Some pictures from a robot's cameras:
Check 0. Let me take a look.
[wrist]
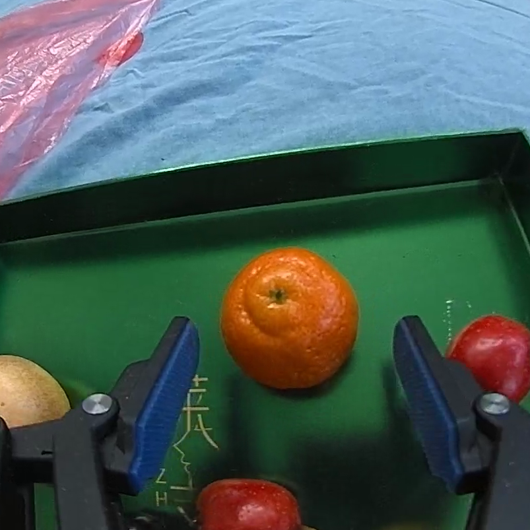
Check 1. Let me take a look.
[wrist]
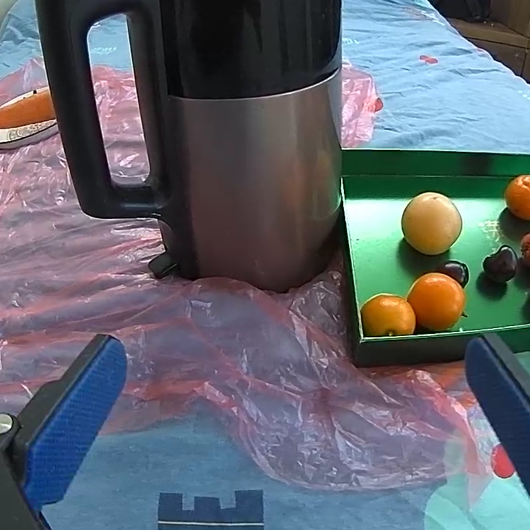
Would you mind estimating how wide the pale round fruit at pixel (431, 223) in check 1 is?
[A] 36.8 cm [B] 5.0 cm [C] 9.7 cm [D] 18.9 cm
[B] 5.0 cm
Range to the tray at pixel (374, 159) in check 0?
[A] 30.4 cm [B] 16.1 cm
[B] 16.1 cm
